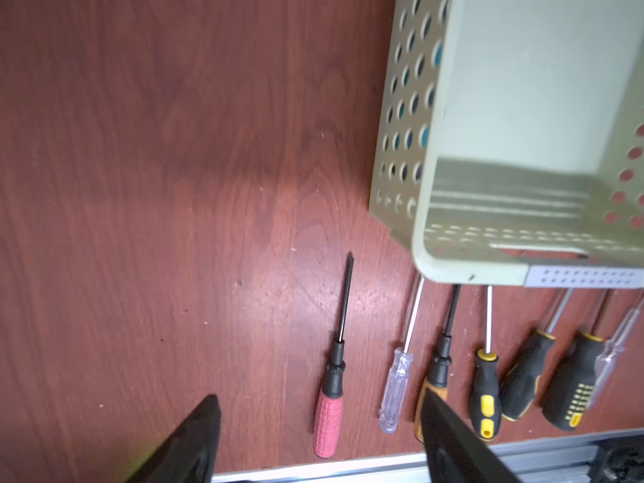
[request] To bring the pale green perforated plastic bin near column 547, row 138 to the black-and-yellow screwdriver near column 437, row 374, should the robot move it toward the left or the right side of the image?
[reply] left
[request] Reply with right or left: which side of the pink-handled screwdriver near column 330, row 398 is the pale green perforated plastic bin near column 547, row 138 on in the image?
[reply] right
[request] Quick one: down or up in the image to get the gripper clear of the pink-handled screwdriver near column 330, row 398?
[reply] up
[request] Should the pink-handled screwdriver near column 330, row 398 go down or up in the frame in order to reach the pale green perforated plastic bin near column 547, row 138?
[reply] up
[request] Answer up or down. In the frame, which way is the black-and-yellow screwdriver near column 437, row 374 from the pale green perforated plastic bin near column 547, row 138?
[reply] down
